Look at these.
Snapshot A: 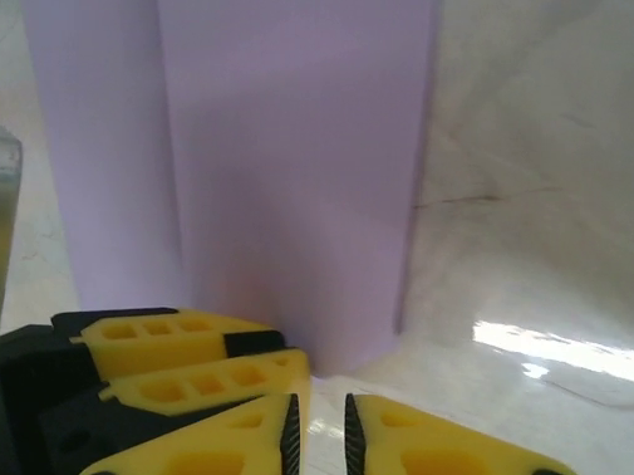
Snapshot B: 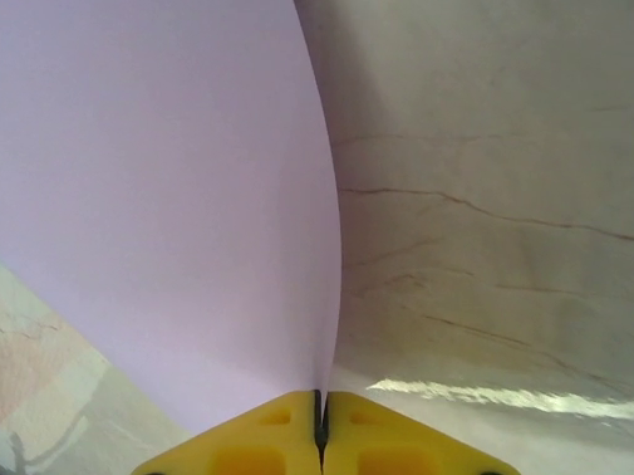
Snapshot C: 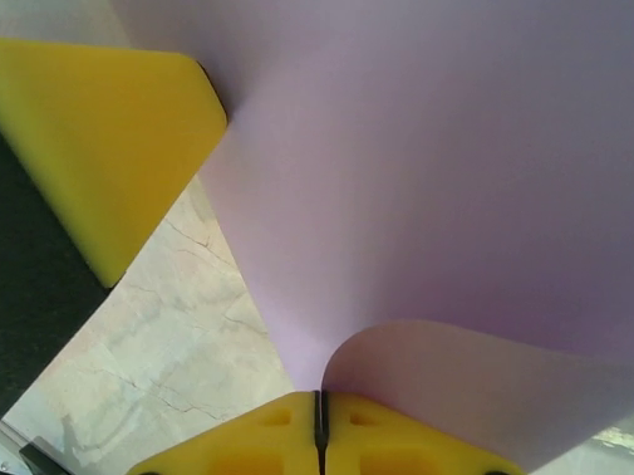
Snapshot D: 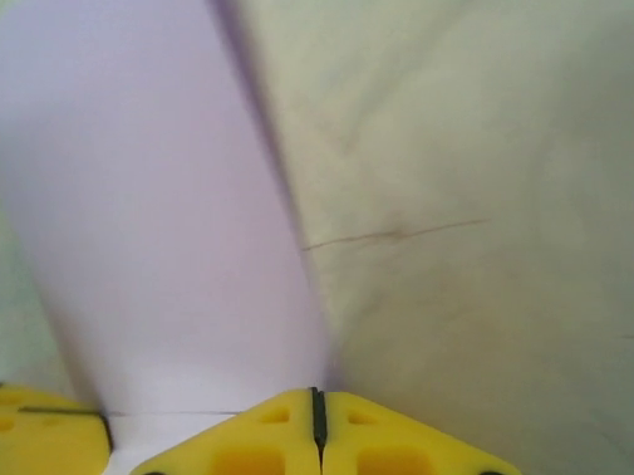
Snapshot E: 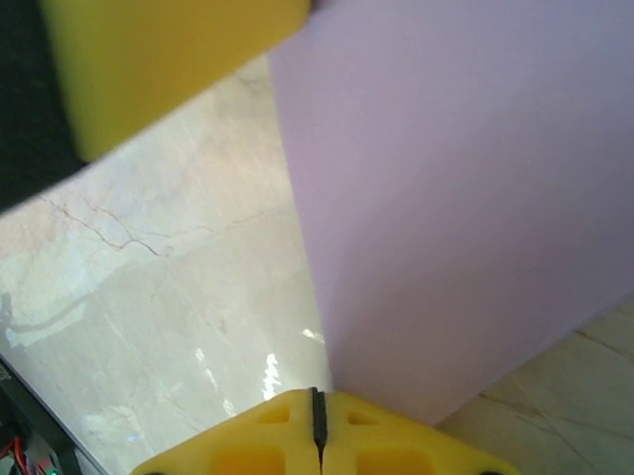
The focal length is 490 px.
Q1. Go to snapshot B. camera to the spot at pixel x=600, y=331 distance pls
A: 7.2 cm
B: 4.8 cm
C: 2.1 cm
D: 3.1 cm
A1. A: 7.2 cm

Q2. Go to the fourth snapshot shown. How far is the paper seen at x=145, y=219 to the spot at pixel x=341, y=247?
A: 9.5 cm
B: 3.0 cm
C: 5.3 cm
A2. C: 5.3 cm

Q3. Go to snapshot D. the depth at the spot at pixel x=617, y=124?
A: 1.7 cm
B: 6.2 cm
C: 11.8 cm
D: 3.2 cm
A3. B: 6.2 cm

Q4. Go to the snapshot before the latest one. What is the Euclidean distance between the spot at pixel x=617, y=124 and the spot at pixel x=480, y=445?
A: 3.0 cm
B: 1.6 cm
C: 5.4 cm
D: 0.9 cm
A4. C: 5.4 cm

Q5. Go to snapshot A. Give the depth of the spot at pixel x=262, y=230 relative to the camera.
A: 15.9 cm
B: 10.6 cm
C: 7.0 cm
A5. A: 15.9 cm

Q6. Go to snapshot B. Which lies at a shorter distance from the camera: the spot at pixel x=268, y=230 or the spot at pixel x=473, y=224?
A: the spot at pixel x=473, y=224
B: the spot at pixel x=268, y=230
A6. A: the spot at pixel x=473, y=224

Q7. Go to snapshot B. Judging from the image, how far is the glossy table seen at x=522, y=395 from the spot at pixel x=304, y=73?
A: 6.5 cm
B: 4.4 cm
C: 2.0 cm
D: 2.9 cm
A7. A: 6.5 cm

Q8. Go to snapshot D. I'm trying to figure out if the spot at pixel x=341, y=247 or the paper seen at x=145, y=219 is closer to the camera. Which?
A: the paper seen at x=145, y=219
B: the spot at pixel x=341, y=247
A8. B: the spot at pixel x=341, y=247

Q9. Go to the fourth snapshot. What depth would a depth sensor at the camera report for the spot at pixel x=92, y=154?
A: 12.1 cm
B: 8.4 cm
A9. A: 12.1 cm

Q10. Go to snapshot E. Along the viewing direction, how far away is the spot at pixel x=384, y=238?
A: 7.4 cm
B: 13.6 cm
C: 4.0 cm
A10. A: 7.4 cm

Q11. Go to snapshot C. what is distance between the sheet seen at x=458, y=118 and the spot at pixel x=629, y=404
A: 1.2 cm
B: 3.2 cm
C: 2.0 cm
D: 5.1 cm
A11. D: 5.1 cm

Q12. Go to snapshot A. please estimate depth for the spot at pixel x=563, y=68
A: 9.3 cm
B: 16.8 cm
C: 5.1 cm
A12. A: 9.3 cm

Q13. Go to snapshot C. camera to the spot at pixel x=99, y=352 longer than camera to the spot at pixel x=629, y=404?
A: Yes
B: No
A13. A: Yes

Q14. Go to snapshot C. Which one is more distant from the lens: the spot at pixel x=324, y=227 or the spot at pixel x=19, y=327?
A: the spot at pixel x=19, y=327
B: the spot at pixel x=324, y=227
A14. B: the spot at pixel x=324, y=227

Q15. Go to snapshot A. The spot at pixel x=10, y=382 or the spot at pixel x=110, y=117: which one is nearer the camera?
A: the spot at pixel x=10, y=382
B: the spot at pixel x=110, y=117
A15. A: the spot at pixel x=10, y=382

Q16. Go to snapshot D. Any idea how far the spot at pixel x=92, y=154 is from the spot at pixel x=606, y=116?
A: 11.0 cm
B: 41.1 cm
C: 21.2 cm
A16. A: 11.0 cm

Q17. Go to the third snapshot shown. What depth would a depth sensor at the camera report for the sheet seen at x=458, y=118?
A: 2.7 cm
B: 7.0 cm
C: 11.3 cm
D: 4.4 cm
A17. B: 7.0 cm

